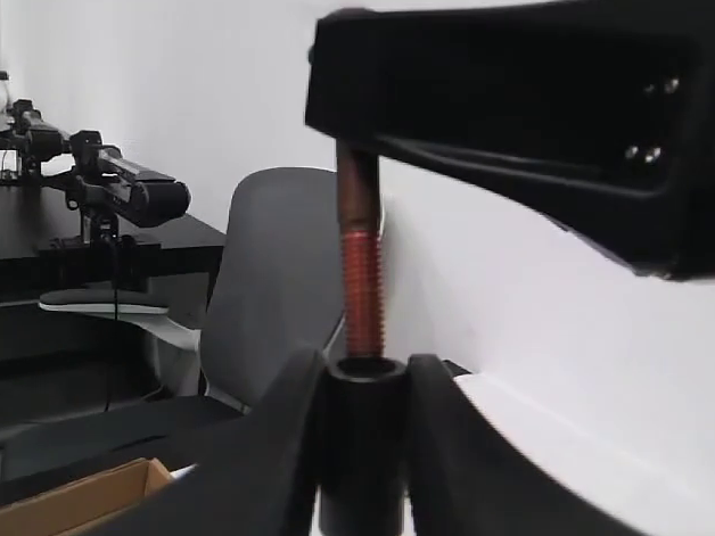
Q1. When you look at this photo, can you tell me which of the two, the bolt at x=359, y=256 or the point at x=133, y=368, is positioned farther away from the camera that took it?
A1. The point at x=133, y=368 is the more distant one.

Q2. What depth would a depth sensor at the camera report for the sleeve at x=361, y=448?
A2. It's roughly 105 millimetres from the lens.

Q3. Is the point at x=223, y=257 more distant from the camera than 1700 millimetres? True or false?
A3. false

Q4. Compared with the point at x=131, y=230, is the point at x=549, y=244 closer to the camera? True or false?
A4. true

